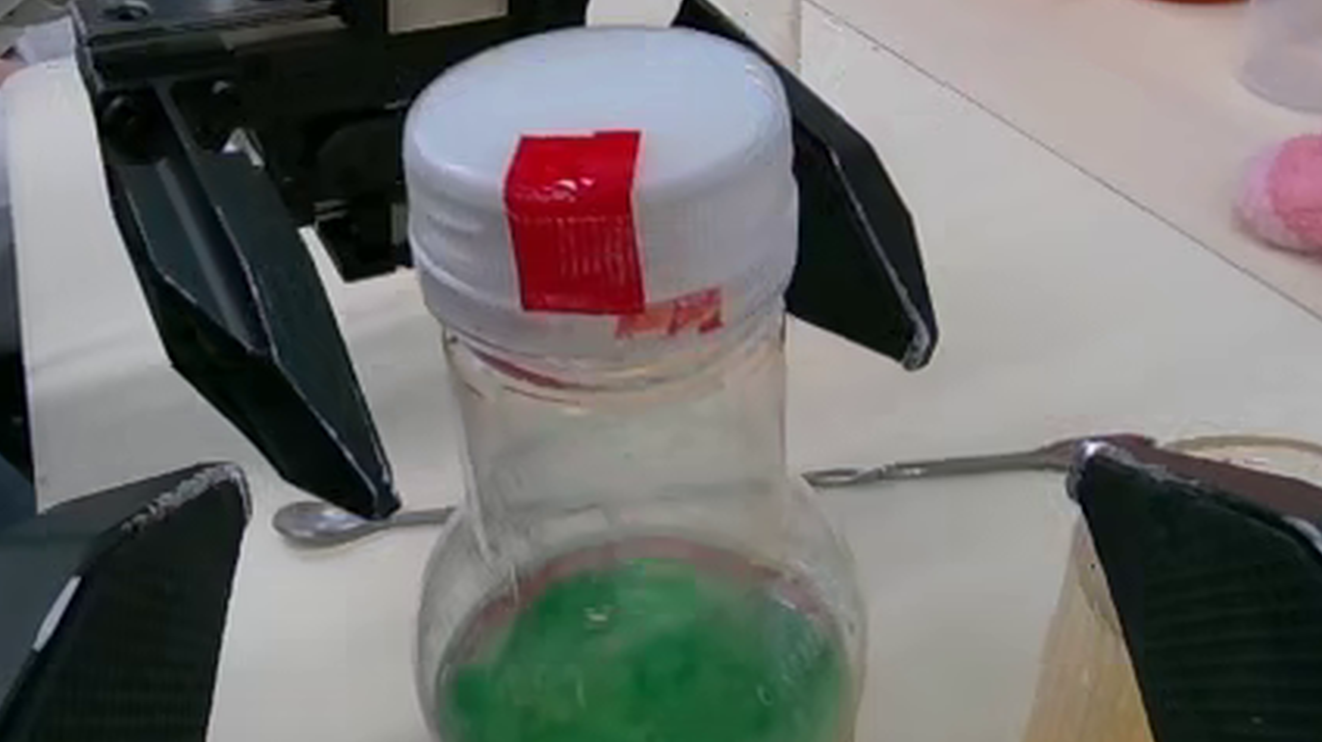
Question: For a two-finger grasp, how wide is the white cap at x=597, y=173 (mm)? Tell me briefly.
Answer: The width of the white cap at x=597, y=173 is 36 mm.

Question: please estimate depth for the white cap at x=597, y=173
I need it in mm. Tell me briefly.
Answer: From the lens, the white cap at x=597, y=173 is about 103 mm away.

